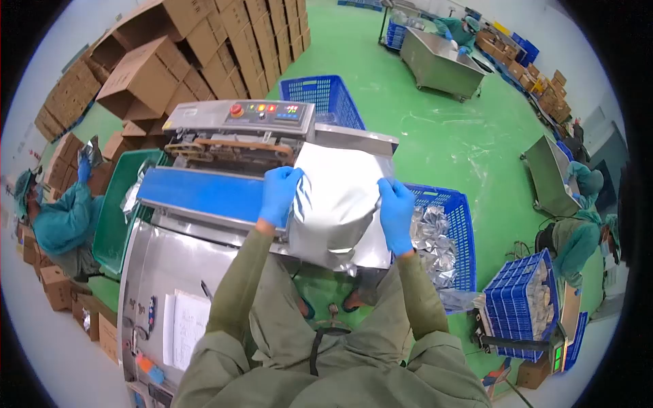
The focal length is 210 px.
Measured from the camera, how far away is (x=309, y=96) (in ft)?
4.275

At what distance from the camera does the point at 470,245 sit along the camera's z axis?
798mm

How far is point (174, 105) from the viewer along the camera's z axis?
658 millimetres

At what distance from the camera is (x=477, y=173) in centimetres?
134.1

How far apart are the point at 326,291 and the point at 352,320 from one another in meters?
0.221

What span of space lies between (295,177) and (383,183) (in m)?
0.183

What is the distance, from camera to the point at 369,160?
1.355 feet

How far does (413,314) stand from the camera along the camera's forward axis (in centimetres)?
38.0

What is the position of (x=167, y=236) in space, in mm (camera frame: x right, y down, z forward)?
(-605, 98, 699)

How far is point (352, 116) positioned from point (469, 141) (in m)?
1.245

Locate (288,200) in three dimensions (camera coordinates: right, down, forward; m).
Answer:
(-0.054, -0.026, 0.424)

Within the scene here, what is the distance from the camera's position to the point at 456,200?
3.006ft

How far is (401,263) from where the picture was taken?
385 mm

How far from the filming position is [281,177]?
1.408ft

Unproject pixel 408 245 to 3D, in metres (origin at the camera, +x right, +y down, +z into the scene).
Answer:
(0.181, 0.064, 0.375)

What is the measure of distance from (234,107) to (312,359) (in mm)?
757

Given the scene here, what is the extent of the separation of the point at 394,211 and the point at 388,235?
0.160ft
